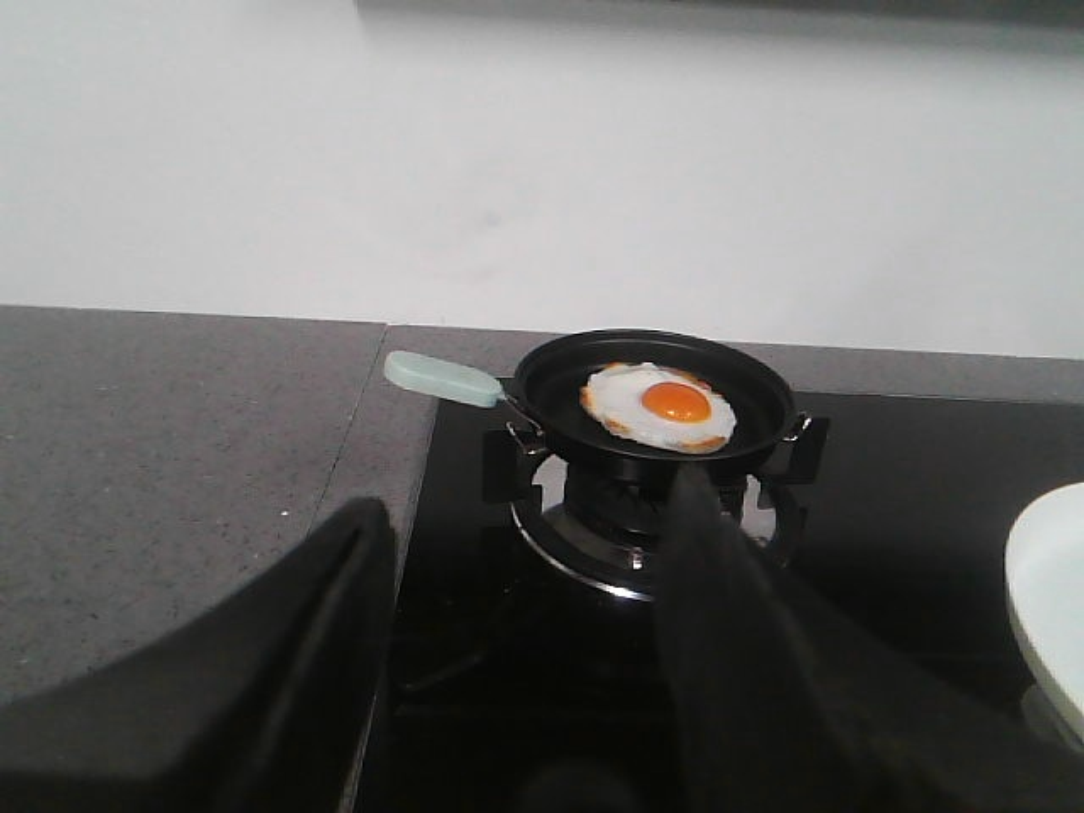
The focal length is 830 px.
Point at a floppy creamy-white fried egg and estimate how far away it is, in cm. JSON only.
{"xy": [663, 407], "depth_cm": 48.3}
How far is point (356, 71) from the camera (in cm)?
65.2
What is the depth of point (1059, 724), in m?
0.347
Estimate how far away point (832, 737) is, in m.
0.069
